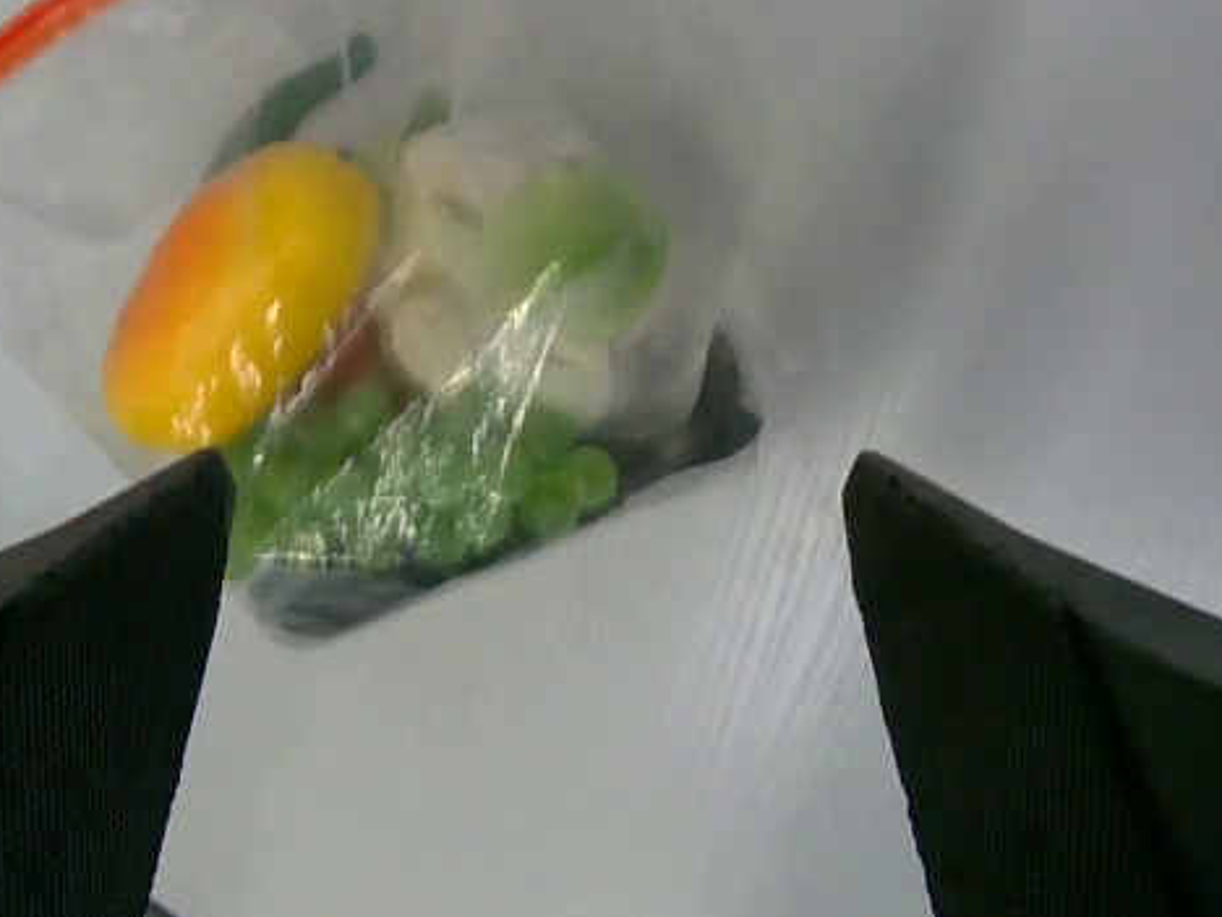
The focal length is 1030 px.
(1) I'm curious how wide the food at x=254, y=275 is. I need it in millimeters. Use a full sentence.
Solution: From the image, the width of the food at x=254, y=275 is estimated at 62 mm.
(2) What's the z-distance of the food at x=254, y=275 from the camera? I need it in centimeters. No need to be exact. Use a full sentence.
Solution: Seen from the camera, the food at x=254, y=275 lies at a depth of 30 cm.
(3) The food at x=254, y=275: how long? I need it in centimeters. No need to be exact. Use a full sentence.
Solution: The longest side of the food at x=254, y=275 is approximately 11 cm.
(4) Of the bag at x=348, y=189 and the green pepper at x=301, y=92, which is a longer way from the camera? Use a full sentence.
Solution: Comparing the green pepper at x=301, y=92 and the bag at x=348, y=189, the more distant object is the green pepper.
